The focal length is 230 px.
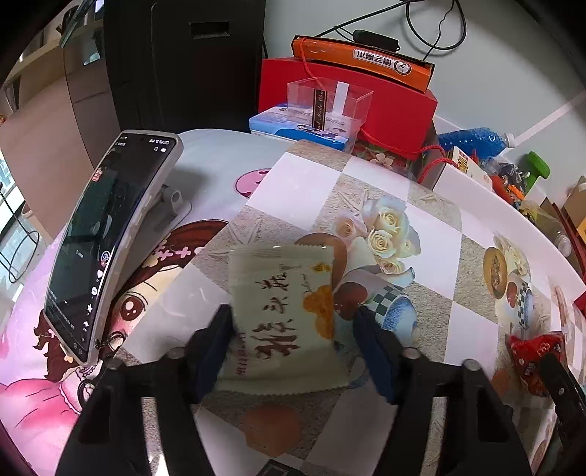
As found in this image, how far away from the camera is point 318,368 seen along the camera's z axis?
103mm

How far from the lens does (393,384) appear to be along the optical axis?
0.208 ft

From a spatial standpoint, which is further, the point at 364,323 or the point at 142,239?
the point at 142,239

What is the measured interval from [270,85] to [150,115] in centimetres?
21.9

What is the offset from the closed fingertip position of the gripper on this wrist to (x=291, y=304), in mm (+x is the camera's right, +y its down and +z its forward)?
(0, -10, -26)

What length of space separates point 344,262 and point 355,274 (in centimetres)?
1.1

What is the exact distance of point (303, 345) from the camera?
101mm

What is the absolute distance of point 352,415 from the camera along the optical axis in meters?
0.094

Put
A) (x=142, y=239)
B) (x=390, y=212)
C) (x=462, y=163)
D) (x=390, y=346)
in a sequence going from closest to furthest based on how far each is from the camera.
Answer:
(x=390, y=346) < (x=142, y=239) < (x=390, y=212) < (x=462, y=163)

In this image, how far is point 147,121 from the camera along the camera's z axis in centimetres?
22.0

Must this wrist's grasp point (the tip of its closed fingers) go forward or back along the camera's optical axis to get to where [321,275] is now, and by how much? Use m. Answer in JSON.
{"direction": "back", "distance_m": 0.018}

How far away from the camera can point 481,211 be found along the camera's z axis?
19.6cm

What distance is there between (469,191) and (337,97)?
0.190 m

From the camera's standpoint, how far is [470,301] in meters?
0.134

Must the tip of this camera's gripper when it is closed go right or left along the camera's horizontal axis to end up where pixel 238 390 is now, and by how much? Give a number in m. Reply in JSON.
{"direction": "left", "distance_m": 0.027}

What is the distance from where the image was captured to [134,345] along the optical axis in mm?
86

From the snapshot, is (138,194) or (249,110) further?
(249,110)

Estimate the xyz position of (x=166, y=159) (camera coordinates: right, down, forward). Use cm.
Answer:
(-7.7, -5.7, 11.4)

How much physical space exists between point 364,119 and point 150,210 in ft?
1.048

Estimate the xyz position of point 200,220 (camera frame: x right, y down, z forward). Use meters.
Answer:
(-0.071, -0.024, 0.164)

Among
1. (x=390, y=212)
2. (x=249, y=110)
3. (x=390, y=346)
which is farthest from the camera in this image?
(x=249, y=110)

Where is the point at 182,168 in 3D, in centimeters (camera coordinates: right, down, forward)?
(-11.3, -8.5, 20.0)

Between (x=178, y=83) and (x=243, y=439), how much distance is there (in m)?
0.389

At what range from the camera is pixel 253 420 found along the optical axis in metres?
0.090

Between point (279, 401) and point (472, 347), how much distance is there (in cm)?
13.9

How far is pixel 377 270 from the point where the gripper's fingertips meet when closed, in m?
0.065

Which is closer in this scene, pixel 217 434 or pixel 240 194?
pixel 217 434
